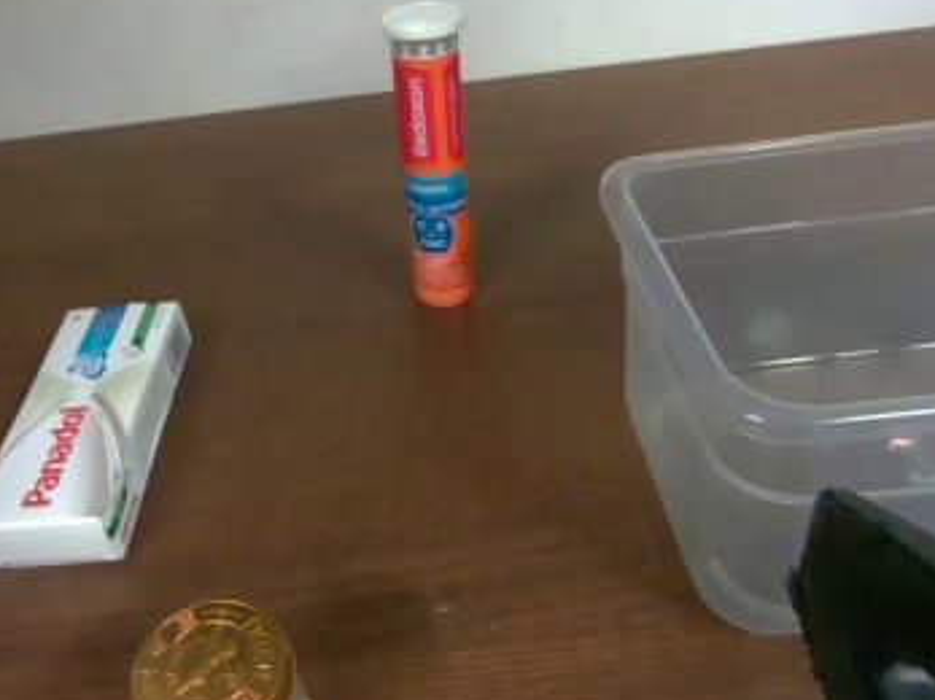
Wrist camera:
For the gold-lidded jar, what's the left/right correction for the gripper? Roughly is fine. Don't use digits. forty millimetres left
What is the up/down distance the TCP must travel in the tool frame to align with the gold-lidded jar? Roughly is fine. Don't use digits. one hundred fourteen millimetres down
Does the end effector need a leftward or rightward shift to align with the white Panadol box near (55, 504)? left
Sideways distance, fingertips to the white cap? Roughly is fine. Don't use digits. sixteen millimetres right
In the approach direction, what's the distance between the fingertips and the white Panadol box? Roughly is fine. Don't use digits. one hundred fifty-three millimetres
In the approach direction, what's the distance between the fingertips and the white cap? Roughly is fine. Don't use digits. two hundred sixty-nine millimetres
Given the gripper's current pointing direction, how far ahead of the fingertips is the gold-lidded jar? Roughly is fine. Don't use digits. seventy-one millimetres
